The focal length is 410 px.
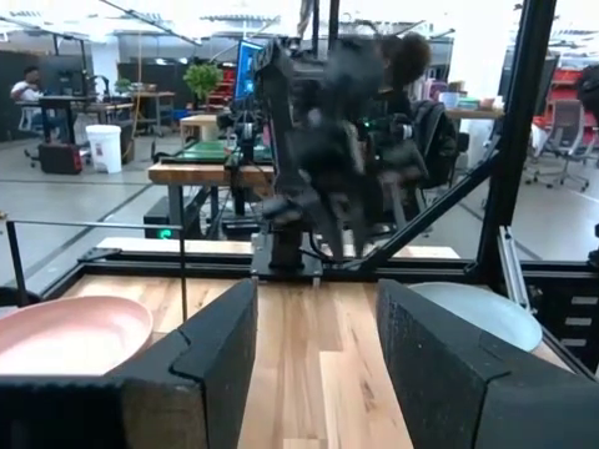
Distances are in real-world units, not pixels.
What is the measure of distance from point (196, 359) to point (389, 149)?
0.374 m

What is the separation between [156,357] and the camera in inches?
2.47

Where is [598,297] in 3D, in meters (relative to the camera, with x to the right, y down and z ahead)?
(0.523, 0.128, 0.718)

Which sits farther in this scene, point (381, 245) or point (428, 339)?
point (381, 245)

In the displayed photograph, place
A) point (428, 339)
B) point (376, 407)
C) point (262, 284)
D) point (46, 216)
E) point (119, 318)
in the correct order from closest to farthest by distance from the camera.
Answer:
1. point (428, 339)
2. point (376, 407)
3. point (119, 318)
4. point (262, 284)
5. point (46, 216)

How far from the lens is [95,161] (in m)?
4.565

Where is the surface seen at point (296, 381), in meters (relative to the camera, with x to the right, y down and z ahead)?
(-0.004, 0.182, 0.469)

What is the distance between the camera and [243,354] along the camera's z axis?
0.083 m

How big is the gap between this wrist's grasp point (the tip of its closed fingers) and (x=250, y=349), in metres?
0.027

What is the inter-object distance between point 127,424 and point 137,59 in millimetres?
5438

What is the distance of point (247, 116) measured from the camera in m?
1.662

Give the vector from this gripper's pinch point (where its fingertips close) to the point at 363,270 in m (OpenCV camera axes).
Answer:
(0.106, 0.060, 0.607)

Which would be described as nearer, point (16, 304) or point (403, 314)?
point (403, 314)

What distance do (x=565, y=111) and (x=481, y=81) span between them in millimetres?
1360

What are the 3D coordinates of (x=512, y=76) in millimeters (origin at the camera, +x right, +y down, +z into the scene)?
(329, -229, 634)

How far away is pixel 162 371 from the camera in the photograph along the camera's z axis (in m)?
0.058

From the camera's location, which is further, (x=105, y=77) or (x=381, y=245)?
(x=105, y=77)

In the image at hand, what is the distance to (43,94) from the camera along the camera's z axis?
4.714 meters

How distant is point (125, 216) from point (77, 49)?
2.858 meters

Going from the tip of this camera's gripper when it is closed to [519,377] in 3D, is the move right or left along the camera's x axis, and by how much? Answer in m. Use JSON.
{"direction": "right", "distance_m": 0.025}

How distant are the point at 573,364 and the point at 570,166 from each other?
5325 mm

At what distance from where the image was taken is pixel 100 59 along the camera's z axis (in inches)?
187.32

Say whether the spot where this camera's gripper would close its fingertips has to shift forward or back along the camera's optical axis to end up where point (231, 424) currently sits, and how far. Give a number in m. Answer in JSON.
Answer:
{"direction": "back", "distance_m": 0.035}

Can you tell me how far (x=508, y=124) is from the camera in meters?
0.644

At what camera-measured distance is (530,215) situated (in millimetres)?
3571

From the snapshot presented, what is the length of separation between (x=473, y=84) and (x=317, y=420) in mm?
4520

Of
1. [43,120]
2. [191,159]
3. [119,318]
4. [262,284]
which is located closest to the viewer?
[119,318]
